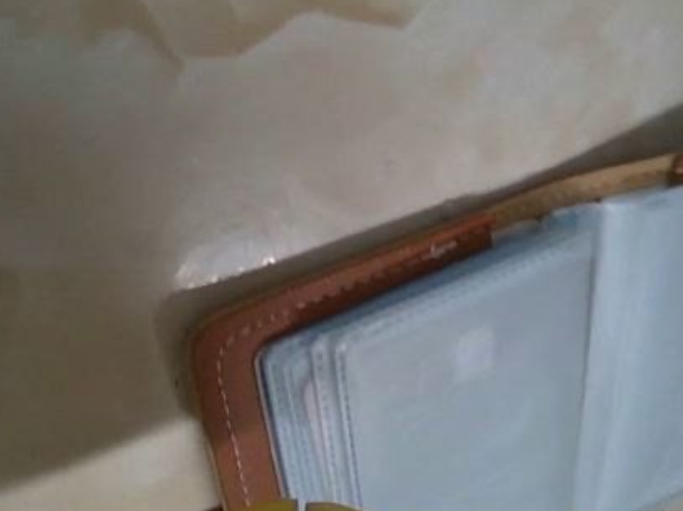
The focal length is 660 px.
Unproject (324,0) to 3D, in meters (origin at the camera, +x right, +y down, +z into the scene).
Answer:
(-0.002, -0.034, 0.090)

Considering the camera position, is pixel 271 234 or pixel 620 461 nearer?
pixel 271 234

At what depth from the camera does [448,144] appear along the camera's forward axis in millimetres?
111

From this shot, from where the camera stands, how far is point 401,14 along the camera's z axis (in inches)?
3.80

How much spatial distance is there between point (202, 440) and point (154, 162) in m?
0.05

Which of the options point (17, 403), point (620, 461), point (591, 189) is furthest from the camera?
point (620, 461)

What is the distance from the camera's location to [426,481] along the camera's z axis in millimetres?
122

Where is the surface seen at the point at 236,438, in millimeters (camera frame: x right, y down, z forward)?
(-17, 29, 102)

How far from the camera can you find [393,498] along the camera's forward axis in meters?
0.12

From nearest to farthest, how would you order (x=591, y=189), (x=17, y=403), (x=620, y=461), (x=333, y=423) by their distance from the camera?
(x=17, y=403) → (x=333, y=423) → (x=591, y=189) → (x=620, y=461)

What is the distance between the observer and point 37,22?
0.07m

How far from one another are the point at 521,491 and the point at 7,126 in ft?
0.39

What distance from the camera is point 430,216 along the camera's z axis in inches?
4.53

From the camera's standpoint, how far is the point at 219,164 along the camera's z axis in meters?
0.09

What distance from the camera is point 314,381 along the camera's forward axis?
0.10 meters

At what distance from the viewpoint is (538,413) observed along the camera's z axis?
13.1 centimetres

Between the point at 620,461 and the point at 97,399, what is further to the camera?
the point at 620,461

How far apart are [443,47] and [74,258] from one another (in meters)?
0.06

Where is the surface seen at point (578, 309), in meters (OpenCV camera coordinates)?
(0.044, 0.010, 0.126)

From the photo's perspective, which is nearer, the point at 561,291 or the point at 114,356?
the point at 114,356

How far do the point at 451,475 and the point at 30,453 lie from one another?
0.247ft

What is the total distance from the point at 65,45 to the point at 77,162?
0.01 meters
